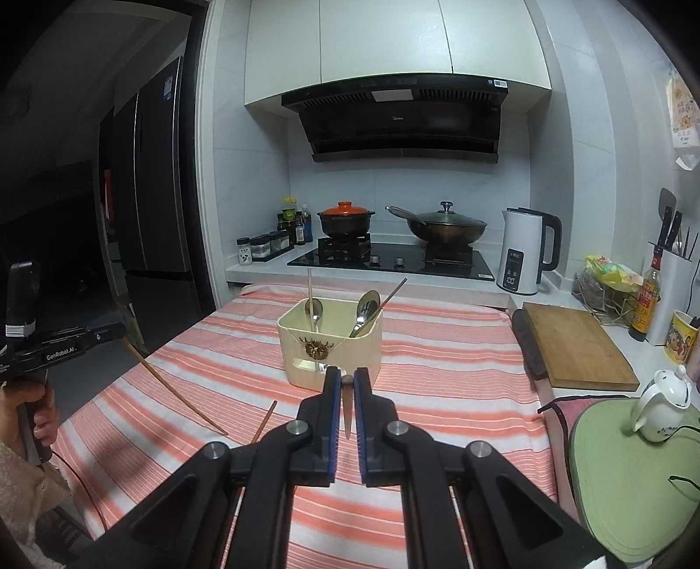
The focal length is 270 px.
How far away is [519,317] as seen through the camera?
21.58 inches

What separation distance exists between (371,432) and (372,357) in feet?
1.219

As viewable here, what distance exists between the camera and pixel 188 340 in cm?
61.8

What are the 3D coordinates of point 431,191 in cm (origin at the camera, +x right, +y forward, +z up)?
(41.5, 116.8, 53.3)

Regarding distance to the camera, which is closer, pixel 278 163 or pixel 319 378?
pixel 319 378

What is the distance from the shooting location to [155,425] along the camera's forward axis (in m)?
0.352

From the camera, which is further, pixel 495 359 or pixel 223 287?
pixel 223 287

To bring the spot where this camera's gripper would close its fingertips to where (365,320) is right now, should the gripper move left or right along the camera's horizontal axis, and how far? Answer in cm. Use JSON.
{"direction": "right", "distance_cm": 3.6}

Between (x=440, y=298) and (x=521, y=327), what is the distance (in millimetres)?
279

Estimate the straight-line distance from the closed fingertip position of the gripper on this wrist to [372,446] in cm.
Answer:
6.1

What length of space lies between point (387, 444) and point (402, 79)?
3.498ft

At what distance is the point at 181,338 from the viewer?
63.0 cm

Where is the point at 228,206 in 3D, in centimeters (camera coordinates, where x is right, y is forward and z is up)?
(-47.8, 97.6, 39.1)

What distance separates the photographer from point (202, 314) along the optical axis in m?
1.075

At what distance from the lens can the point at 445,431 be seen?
1.155 feet

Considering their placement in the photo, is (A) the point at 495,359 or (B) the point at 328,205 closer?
(A) the point at 495,359

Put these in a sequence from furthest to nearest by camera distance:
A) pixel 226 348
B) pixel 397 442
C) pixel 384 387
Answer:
pixel 226 348
pixel 384 387
pixel 397 442

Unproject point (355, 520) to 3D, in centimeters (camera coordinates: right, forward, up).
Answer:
(1.1, 23.7, -25.4)

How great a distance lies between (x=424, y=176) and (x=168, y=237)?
4.043ft

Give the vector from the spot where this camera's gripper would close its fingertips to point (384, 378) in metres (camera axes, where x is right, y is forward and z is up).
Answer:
(0.072, 0.354, -0.105)

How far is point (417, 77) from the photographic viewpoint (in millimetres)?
679

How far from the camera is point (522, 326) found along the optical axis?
515mm

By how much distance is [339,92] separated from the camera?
0.790 metres

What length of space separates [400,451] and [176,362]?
2.053 feet

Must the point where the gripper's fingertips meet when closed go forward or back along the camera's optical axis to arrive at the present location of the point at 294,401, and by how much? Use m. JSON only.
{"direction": "forward", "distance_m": 0.306}

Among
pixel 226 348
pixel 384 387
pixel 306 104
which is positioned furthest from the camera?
pixel 306 104

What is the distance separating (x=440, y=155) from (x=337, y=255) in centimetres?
70.1
